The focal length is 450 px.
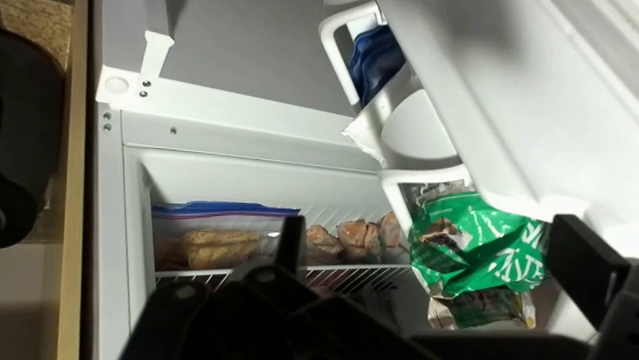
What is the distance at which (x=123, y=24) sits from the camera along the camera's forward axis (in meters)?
0.623

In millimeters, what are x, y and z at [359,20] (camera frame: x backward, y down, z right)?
(-423, -150, 37)

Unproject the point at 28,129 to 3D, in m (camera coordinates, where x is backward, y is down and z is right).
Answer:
(-0.749, -0.080, -0.462)

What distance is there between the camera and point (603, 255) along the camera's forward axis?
124 millimetres

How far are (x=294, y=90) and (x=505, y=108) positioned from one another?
1.643 feet

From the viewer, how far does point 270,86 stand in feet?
2.324

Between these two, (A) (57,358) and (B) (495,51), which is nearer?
(B) (495,51)

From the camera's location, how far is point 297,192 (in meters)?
0.803

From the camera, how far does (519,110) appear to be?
261 millimetres

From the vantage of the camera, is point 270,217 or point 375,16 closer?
point 375,16

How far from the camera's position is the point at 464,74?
0.961 feet

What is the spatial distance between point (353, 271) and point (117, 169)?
19.18 inches

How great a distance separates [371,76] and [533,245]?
232 mm

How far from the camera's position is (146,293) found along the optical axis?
20.49 inches

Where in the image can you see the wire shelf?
(350, 279)

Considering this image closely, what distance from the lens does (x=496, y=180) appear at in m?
0.258

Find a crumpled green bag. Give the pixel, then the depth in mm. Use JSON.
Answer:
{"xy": [482, 244], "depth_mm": 339}

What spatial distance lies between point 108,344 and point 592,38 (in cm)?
49.0

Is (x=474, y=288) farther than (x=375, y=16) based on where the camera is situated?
No
